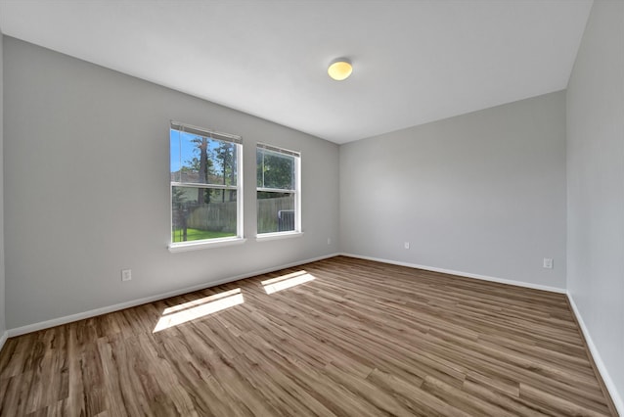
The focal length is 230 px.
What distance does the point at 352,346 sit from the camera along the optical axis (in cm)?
188

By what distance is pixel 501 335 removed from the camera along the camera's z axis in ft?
6.63

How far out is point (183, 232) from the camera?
3.07 meters

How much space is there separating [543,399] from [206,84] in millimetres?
3980

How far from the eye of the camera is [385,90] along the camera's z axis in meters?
2.98

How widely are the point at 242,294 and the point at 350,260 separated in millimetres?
2530

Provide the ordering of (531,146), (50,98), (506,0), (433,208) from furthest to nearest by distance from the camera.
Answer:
(433,208)
(531,146)
(50,98)
(506,0)

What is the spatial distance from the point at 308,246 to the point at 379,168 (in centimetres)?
216

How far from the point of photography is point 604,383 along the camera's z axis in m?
1.45

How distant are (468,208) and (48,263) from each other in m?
5.24

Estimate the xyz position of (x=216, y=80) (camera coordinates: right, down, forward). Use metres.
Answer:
(-1.12, -1.51, 2.74)

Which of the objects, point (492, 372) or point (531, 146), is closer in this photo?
point (492, 372)

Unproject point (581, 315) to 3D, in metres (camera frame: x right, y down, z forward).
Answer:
(2.49, 0.99, 2.15)

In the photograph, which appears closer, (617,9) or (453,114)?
(617,9)

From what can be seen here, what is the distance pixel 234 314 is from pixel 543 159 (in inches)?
171

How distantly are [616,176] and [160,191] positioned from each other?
388 centimetres

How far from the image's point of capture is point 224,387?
1.46 meters

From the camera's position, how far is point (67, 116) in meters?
2.27

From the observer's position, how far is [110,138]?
2493mm

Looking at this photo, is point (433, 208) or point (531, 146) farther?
point (433, 208)

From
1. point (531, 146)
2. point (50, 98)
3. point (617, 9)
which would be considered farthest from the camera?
point (531, 146)

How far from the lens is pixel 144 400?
4.45ft

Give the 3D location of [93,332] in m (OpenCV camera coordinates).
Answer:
(-1.97, 1.12, 2.10)
